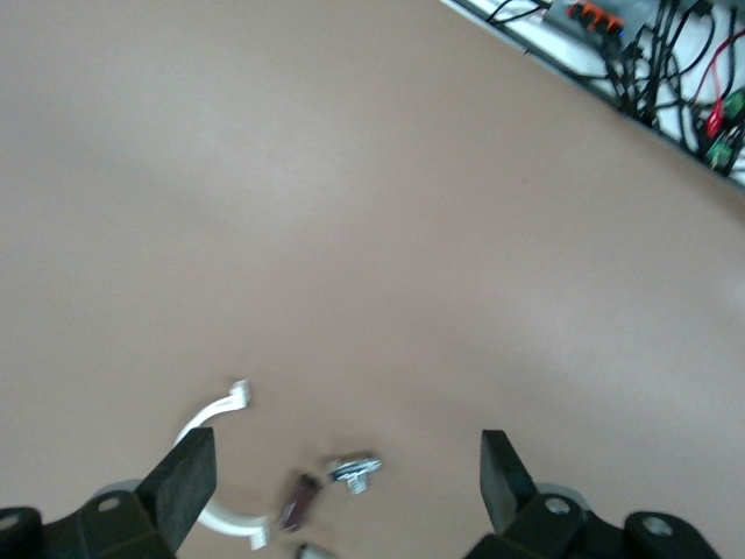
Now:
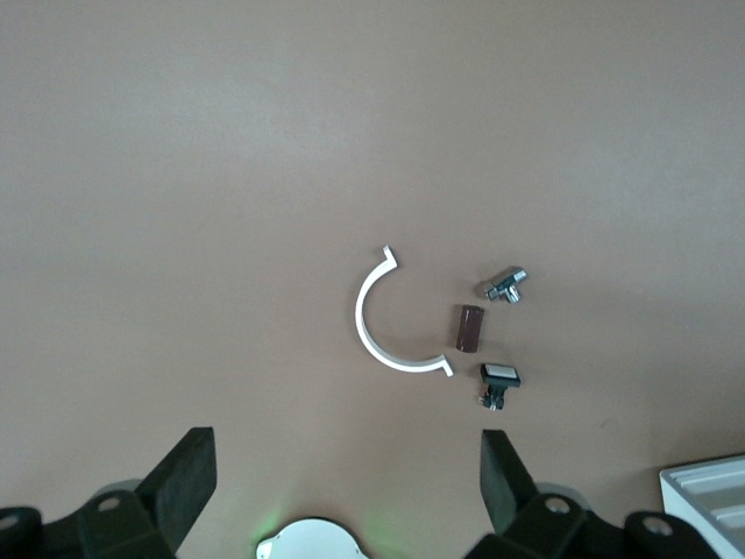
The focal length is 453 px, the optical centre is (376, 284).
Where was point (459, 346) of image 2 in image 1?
[284, 514]
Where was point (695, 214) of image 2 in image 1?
[573, 464]
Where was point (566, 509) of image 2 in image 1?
on the gripper
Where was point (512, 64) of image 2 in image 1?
[438, 246]
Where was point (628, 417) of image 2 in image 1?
out of view
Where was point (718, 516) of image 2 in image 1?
out of view
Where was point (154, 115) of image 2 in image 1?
[39, 147]
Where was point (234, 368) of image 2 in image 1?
[22, 450]
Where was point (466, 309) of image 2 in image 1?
[305, 478]
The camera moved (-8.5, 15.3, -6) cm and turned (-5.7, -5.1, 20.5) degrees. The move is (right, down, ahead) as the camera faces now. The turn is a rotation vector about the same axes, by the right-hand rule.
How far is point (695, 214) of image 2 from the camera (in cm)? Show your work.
Match in image 1: (573, 464)
Lens distortion: small
With the camera's turn undone = (573, 464) rotated by (5.7, 5.1, -20.5) degrees = (661, 334)
Shift in y = 334 - 214 = 120 px
Pixels from centre = 334 - 284 = 50 px
Depth = (focal length * move down - pixels from centre * move ahead) / shift = (453 * 15.3 - 50 * (-6)) / 120 = (6930.9 - (-300)) / 120 = 7230.9 / 120 = 60.3 cm
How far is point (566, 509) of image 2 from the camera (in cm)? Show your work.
Match in image 1: it moves with the camera, so can't triangulate
Estimated depth ≈ 10.4 cm
